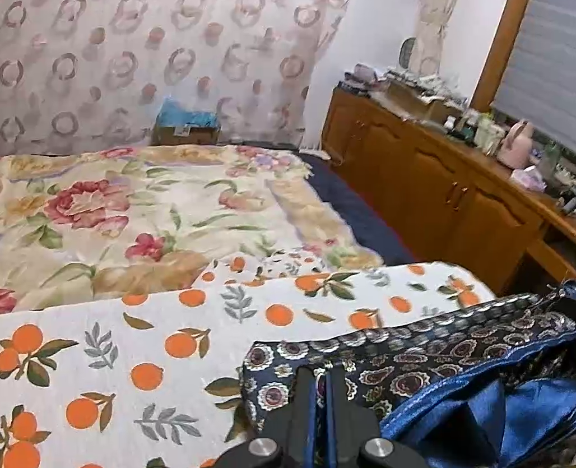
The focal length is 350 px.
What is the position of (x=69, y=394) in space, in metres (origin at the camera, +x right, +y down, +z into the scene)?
(-0.135, 0.088, 0.160)

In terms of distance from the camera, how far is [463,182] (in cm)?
127.6

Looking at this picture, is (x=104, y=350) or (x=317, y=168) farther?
(x=317, y=168)

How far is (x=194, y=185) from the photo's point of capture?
39.44 inches

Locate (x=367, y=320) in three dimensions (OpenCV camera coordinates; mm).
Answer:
(64, 70, 267)

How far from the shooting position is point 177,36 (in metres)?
1.520

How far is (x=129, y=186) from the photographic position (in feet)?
3.074

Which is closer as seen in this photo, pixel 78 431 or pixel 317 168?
pixel 78 431

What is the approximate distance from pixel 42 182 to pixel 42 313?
35.91 inches

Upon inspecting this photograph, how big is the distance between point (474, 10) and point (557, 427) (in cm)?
214.7

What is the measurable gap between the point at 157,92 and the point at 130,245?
4.130 ft

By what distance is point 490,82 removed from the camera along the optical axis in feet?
4.935

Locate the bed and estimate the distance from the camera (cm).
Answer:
[64,366], 17.4 cm

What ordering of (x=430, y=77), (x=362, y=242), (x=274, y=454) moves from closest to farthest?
(x=274, y=454)
(x=362, y=242)
(x=430, y=77)

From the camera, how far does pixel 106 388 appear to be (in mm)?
171

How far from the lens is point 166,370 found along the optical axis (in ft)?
0.633

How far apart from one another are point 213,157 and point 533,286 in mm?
1318

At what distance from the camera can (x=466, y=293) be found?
0.329 metres

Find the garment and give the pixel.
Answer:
[445, 361]
